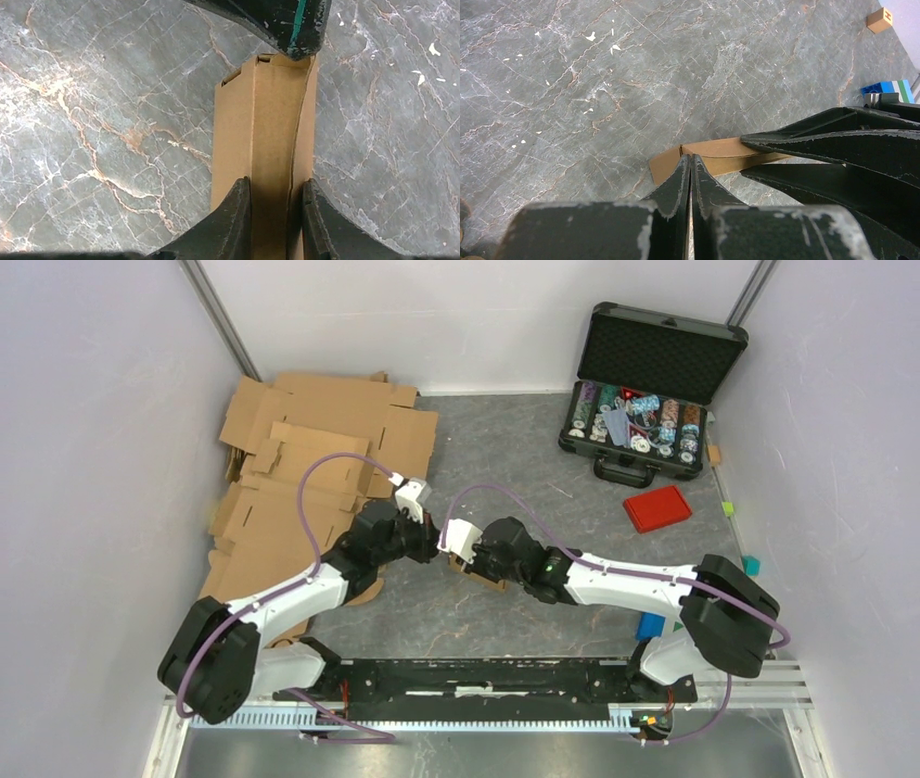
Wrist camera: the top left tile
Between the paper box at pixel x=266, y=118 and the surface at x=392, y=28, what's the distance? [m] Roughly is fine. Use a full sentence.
The surface at x=392, y=28 lies at a distance from the paper box at pixel x=266, y=118 of about 0.16 meters.
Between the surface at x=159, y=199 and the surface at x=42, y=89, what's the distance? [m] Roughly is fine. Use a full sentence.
The surface at x=42, y=89 lies at a distance from the surface at x=159, y=199 of about 0.08 meters.
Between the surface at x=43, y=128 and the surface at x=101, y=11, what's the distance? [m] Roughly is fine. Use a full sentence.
The surface at x=101, y=11 lies at a distance from the surface at x=43, y=128 of about 0.07 meters.
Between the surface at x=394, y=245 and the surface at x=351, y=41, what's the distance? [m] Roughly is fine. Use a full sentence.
The surface at x=351, y=41 lies at a distance from the surface at x=394, y=245 of about 0.14 meters.
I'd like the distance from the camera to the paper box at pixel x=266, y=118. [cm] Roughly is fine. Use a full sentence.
The paper box at pixel x=266, y=118 is at a depth of 14 centimeters.
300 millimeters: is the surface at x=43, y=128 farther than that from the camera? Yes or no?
No.
